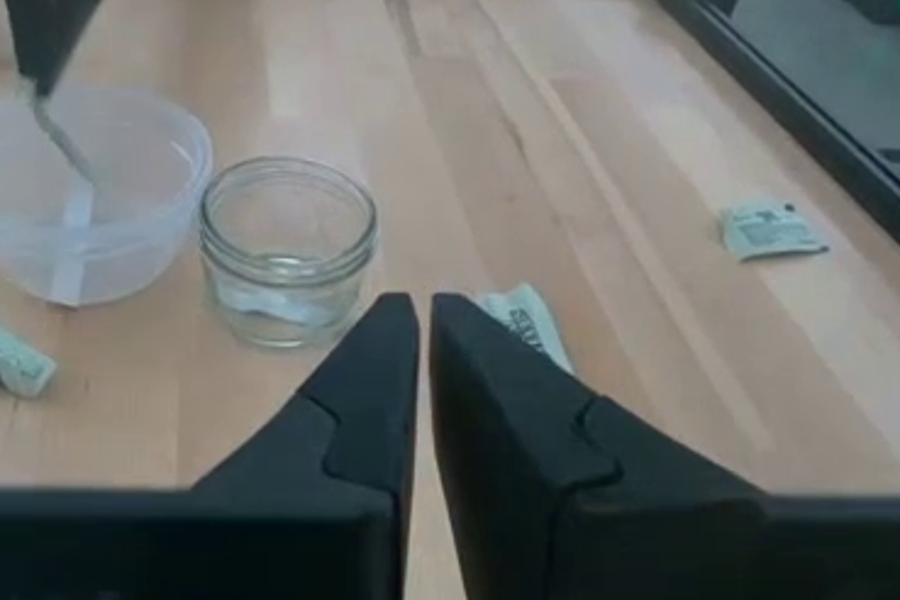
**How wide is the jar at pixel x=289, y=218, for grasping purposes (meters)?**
It measures about 0.066 m.

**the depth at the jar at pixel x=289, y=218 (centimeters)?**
34.0 cm or so.

